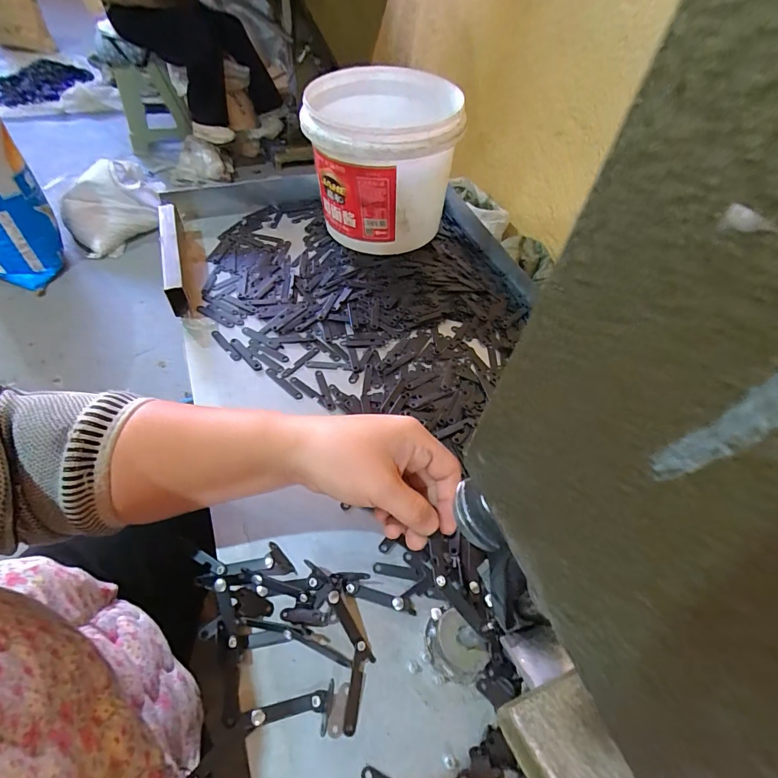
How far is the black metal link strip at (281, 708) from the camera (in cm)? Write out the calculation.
Edge pixels: (242, 721), (329, 700)
True span: about 5.7 cm
Span in pixels = sqrt((329 - 242)^2 + (721 - 700)^2) = 89 px
Focal length: about 420 px
Distance = focal length * true span / span in pixels = 420 * 5.7 / 89 = 26.9 cm
